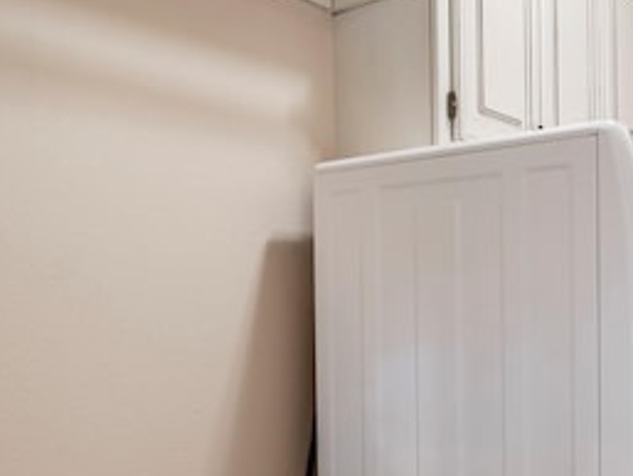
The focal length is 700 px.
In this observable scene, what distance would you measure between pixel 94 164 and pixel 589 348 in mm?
923

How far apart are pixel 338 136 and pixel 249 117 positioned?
25 cm

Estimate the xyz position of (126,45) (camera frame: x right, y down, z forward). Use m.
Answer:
(-0.33, -0.35, 1.43)

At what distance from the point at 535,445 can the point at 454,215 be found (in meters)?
0.43

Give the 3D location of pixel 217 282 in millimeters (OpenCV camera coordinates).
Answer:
(-189, 97, 1513)

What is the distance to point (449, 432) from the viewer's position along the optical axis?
1.23 m

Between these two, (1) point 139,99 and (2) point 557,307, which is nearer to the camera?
(2) point 557,307

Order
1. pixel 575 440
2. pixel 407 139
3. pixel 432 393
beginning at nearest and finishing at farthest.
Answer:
pixel 575 440 < pixel 432 393 < pixel 407 139

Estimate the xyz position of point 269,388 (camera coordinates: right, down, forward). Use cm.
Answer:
(-9, 34, 157)

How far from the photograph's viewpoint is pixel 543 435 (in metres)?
1.08

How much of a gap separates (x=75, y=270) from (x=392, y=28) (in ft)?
2.77

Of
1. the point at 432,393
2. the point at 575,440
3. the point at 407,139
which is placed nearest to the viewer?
the point at 575,440

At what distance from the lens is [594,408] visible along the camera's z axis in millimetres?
1010

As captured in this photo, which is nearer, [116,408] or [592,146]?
[592,146]

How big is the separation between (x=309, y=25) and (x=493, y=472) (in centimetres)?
111

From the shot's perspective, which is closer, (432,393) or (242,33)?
(432,393)

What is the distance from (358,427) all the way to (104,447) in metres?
0.47

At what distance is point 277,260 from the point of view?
1.61 meters

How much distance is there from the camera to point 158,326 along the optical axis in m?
1.42

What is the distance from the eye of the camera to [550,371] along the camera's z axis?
1076 millimetres

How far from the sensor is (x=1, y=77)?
1278 millimetres

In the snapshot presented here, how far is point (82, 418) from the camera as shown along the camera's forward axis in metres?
1.31

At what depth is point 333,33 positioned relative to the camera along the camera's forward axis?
5.82ft
